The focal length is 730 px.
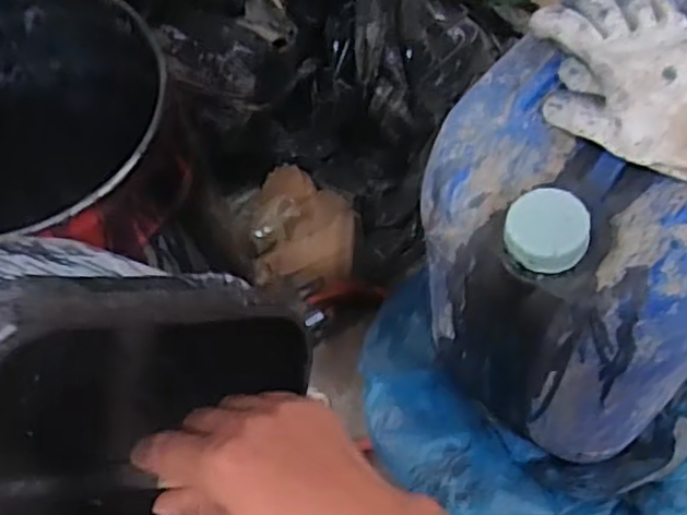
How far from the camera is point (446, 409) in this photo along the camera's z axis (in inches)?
33.12

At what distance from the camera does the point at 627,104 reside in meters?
0.543

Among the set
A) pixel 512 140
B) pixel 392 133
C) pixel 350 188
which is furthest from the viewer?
pixel 350 188

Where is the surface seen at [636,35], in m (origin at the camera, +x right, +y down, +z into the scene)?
(0.228, -0.168, 0.572)

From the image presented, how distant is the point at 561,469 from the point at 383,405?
0.219 m

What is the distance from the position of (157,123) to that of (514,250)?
13.28 inches

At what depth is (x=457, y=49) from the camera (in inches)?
35.37

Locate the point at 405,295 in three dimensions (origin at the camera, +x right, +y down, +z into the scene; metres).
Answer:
(0.082, 0.051, 0.912)

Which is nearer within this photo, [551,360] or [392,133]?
[551,360]

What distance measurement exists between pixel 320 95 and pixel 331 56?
2.58 inches

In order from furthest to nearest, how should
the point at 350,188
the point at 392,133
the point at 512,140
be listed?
the point at 350,188
the point at 392,133
the point at 512,140

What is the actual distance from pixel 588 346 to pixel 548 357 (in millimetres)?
57

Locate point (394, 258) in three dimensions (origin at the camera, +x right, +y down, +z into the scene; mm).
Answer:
(67, 5, 900)

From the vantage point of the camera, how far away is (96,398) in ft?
1.875

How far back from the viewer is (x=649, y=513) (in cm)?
73.9

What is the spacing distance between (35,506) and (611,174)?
48.7cm

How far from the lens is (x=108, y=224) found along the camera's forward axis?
67.4cm

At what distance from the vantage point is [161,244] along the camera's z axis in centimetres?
73.6

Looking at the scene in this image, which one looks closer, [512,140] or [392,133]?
[512,140]

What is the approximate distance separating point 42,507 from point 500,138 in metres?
0.429

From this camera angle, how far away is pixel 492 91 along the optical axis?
0.602 m

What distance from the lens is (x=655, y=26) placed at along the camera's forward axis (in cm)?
57.3
